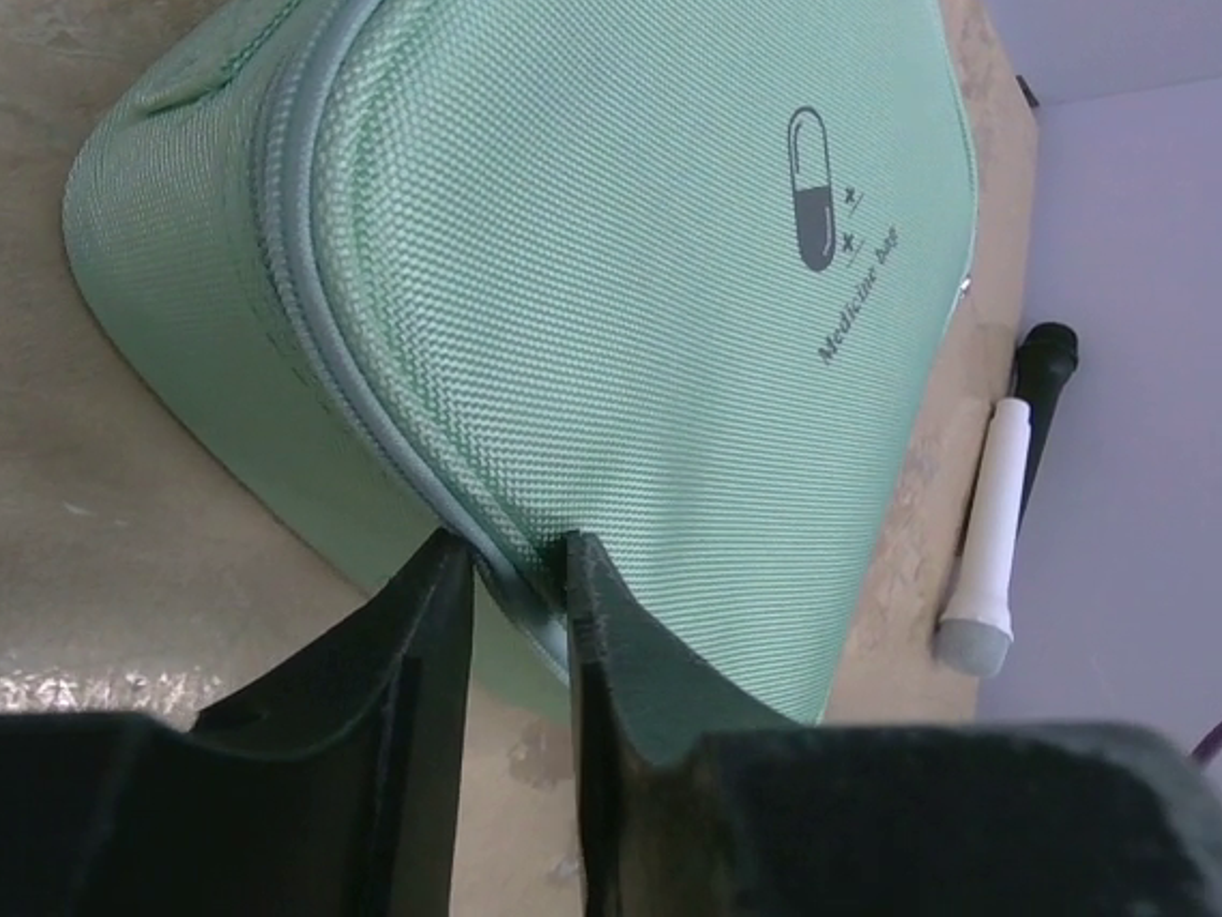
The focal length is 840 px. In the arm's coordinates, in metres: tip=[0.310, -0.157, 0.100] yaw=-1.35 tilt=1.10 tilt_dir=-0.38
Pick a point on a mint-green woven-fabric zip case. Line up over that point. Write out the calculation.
Mint-green woven-fabric zip case: at (542, 217)
Spot straight below the gripper: (358, 518)
Offset right in the image ≈ -0.006 m, after correcting for the viewing angle (in raw pixels, the point is right of the landing spot)
Offset up in the image ≈ 0.056 m
Image right, in the arm's axes = (cos(yaw), sin(yaw)) = (cos(-1.35), sin(-1.35)) = (0.219, -0.976)
Image up, in the arm's axes = (-sin(yaw), cos(yaw)) = (0.976, 0.219)
Move = offset right × image right + offset up × image up = -0.006 × (0.219, -0.976) + 0.056 × (0.976, 0.219) = (0.053, 0.018) m
New position = tip + move = (0.310, -0.157) + (0.053, 0.018) = (0.363, -0.139) m
Distance to move = √(0.053² + 0.018²) = 0.056 m
Lined up already (within 0.02 m)? 0.056 ≥ 0.02, so no
